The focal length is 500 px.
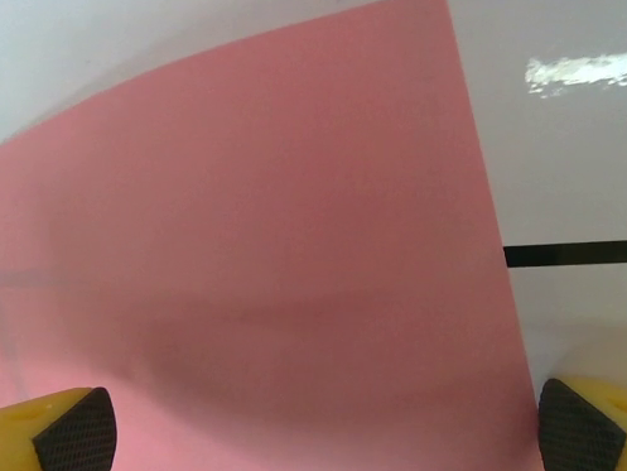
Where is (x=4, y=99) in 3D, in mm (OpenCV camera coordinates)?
(-62, -28, 99)

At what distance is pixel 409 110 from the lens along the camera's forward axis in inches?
3.25

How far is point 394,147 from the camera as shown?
85 millimetres

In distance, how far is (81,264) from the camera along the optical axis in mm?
107

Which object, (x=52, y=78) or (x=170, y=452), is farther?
(x=170, y=452)

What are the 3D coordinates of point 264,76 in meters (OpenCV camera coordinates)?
(-0.009, -0.028, 0.086)

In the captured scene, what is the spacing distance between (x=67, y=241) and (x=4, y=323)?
30mm

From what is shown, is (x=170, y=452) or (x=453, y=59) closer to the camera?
(x=453, y=59)

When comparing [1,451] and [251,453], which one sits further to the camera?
[251,453]

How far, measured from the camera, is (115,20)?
0.089 meters

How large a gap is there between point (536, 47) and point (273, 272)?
0.059m

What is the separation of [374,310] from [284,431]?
0.036 meters

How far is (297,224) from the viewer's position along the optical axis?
0.306 feet

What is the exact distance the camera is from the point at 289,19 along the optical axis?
0.082 m

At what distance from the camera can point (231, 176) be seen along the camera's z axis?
93 mm

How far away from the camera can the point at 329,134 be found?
0.285 feet

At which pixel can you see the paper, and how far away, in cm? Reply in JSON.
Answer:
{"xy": [263, 234], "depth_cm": 9.5}
